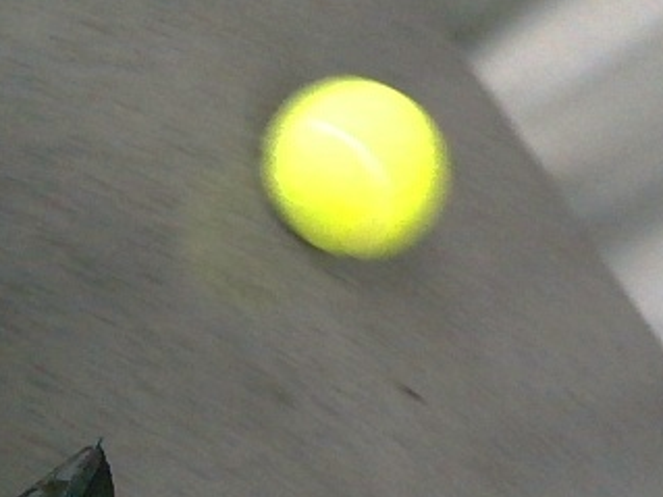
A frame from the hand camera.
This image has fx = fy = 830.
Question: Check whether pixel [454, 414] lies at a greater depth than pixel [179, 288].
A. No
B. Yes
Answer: B

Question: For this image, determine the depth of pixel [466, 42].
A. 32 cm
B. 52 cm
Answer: B

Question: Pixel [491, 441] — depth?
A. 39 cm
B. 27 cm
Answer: A

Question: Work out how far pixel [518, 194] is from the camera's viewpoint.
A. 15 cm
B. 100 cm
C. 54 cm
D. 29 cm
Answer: C

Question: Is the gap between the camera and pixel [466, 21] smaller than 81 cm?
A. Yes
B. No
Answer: A

